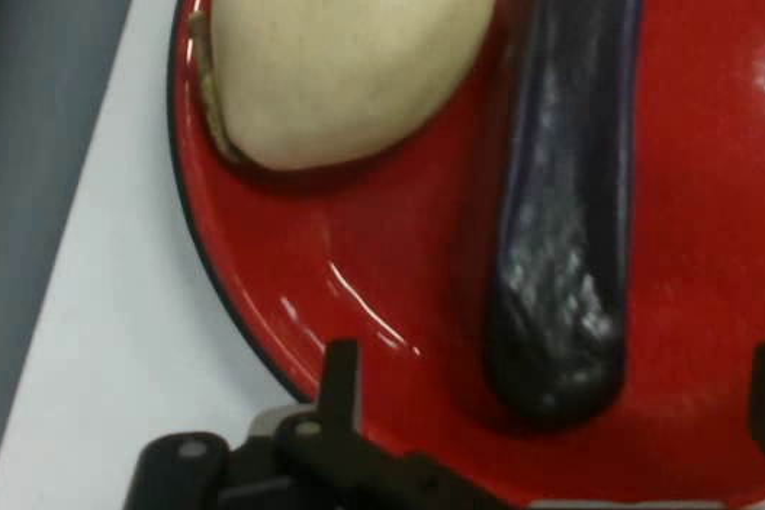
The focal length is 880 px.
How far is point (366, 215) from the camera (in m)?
0.274
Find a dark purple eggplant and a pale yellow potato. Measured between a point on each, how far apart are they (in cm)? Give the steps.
Dark purple eggplant: at (571, 150), depth ≈ 23.6 cm
Pale yellow potato: at (353, 13), depth ≈ 22.0 cm
Difference across the image ≈ 6.7 cm
Depth difference = 23.6 - 22.0 = 1.6 cm
Total distance = √(difference across the image² + depth difference²) = √(6.7² + 1.6²) = 6.9 cm
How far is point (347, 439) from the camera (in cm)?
12.4
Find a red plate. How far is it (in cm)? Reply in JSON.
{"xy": [751, 221], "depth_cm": 25.5}
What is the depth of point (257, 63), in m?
0.228
